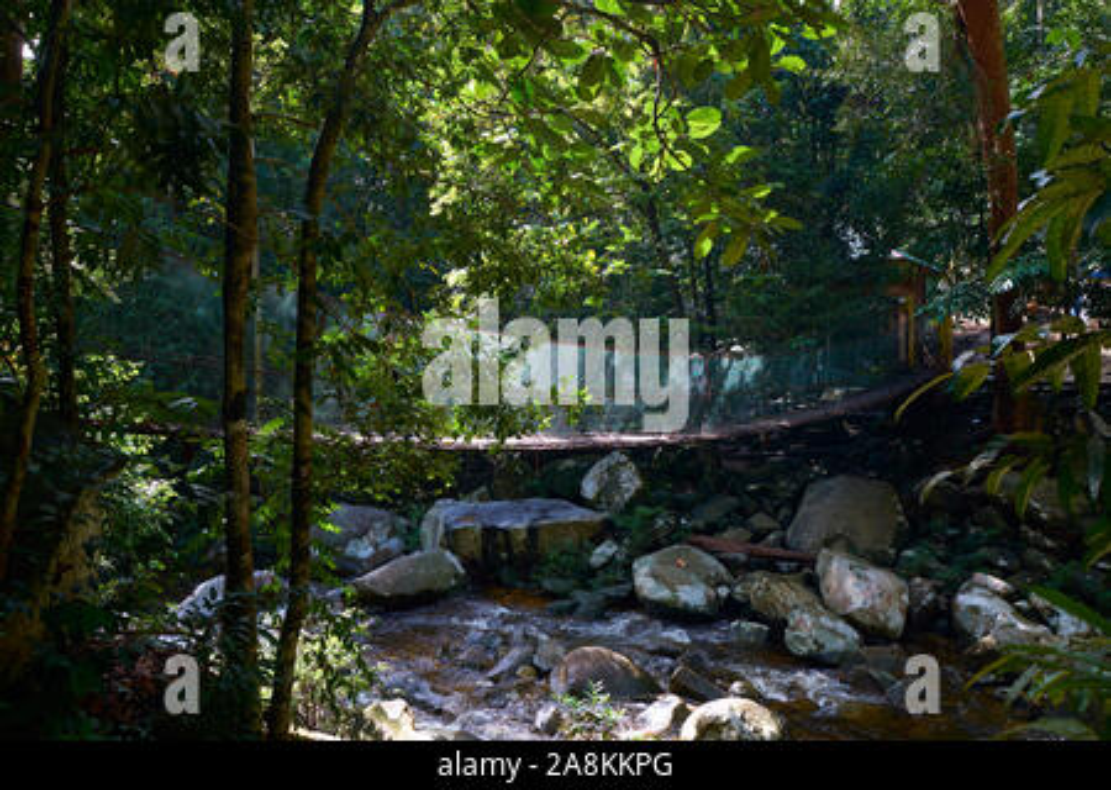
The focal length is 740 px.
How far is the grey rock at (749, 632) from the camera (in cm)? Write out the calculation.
Edge pixels: (728, 630), (769, 635)
Real span: about 26.3 cm
Span in the image = sqrt((769 - 728)^2 + (635 - 630)^2) = 41 px
Depth = focal length * real span / span in the image = 740 * 26.3 / 41 = 474.7 cm
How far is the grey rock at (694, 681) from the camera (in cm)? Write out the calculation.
Edge pixels: (673, 669), (727, 695)
Real span: about 31.0 cm
Span in the image = sqrt((727 - 673)^2 + (695 - 669)^2) = 60 px
Depth = focal length * real span / span in the image = 740 * 31.0 / 60 = 382.3 cm
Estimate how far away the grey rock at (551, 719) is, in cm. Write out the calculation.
Edge pixels: (549, 702), (549, 736)
Real span: about 15.7 cm
Span in the image = 736 - 702 = 34 px
Depth = focal length * real span / span in the image = 740 * 15.7 / 34 = 341.7 cm
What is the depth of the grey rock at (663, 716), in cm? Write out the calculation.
Edge pixels: (638, 714), (688, 714)
Real span: about 22.9 cm
Span in the image = 688 - 638 = 50 px
Depth = focal length * real span / span in the image = 740 * 22.9 / 50 = 338.9 cm
